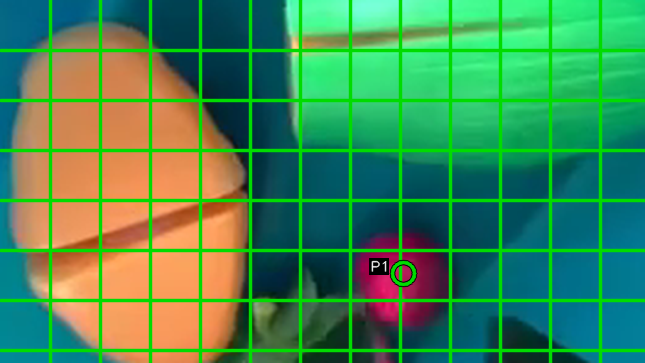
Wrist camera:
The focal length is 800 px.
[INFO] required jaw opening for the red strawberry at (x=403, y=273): 1 inch
